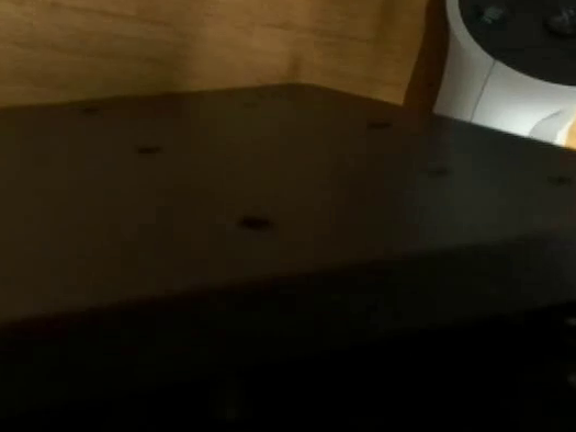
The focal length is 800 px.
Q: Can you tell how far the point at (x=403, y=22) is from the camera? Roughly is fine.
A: 0.24 m
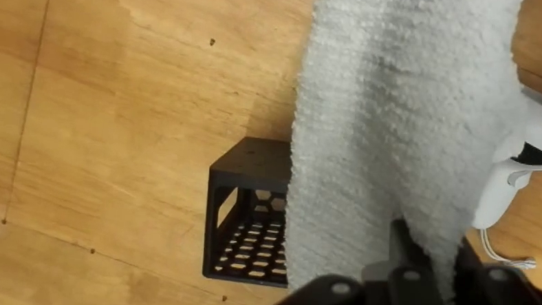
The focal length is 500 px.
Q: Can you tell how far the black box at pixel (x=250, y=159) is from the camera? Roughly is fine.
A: 0.38 m
